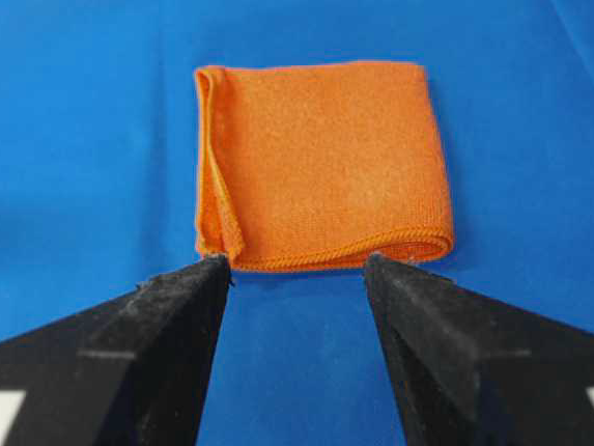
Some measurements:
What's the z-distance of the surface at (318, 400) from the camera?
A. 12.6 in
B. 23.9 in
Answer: A
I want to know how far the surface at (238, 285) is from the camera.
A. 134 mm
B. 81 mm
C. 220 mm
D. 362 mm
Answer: D
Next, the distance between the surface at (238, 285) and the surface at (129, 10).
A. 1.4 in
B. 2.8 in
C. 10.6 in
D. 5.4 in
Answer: C
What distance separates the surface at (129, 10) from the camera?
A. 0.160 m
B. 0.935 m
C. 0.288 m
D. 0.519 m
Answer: D
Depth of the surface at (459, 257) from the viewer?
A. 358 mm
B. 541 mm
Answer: A
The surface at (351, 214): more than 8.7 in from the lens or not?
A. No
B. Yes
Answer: B
